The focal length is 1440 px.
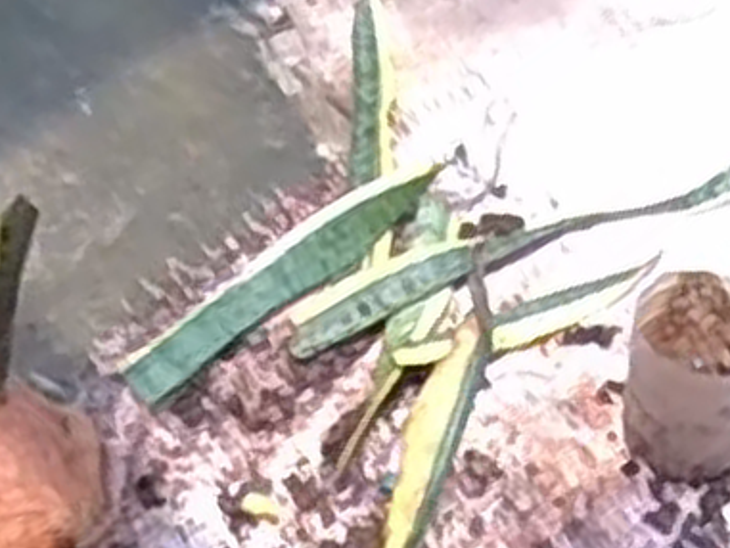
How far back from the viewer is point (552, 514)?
2.416ft

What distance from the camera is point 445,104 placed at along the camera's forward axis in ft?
2.905

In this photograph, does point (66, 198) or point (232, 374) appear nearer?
point (232, 374)

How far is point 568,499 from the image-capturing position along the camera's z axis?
73.8cm

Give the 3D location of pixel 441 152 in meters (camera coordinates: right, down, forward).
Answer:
(0.046, -0.073, 0.867)

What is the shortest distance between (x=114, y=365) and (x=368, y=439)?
14.3 cm

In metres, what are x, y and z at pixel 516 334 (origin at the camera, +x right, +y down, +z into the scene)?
(0.084, 0.034, 0.796)

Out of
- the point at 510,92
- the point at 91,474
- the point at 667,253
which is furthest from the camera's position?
the point at 510,92

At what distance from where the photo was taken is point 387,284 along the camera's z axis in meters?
0.812

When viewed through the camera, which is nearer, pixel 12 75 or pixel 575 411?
pixel 575 411

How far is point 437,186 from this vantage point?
0.843m

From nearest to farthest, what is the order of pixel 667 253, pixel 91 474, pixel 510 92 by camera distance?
pixel 91 474 → pixel 667 253 → pixel 510 92

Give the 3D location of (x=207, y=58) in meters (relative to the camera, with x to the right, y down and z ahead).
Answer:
(-0.100, -0.138, 0.937)

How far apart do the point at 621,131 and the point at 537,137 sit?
5.1 cm

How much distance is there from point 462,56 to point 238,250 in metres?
0.195

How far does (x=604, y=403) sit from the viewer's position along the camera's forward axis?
0.765 meters

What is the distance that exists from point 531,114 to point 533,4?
0.322 ft

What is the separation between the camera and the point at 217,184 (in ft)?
2.878

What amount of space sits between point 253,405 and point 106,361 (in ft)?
0.270

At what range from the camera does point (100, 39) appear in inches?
37.60

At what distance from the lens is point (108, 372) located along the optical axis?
780mm

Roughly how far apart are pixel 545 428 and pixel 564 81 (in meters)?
0.234
